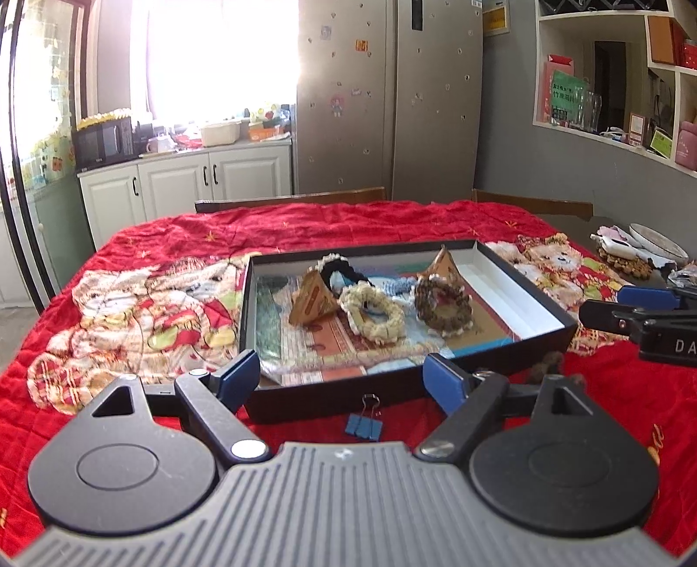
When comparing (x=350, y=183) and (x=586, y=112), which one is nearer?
(x=586, y=112)

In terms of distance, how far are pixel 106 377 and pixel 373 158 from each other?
1.40m

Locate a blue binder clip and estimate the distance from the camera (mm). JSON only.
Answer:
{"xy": [365, 425], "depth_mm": 223}

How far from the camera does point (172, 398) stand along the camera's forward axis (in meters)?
0.09

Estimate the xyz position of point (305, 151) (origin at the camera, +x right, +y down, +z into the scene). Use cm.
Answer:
(-17.6, -55.7, 135.9)

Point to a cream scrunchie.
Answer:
(373, 310)

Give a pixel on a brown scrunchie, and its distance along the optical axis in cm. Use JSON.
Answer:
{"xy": [444, 303], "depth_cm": 35.3}

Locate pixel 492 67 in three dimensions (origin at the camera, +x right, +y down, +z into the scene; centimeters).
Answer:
(76.0, -108.6, 129.6)

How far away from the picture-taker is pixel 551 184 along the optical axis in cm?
112.7

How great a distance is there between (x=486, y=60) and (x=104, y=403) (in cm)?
190.3

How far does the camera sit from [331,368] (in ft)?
0.90

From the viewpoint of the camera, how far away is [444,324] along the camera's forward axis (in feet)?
1.01

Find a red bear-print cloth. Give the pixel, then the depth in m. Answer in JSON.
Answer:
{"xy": [144, 305], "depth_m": 0.352}

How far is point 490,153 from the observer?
148.2cm

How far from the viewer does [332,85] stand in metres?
1.23

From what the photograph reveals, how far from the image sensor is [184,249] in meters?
0.48

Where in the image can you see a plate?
(658, 242)

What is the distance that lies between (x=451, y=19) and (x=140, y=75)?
6.385 ft

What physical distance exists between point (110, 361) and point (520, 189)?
1583 millimetres

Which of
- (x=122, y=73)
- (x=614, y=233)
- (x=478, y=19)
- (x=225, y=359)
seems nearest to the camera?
(x=225, y=359)

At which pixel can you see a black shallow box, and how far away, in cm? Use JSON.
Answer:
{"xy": [392, 388], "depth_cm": 23.3}

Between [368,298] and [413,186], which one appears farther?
[413,186]

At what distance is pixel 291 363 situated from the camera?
277mm
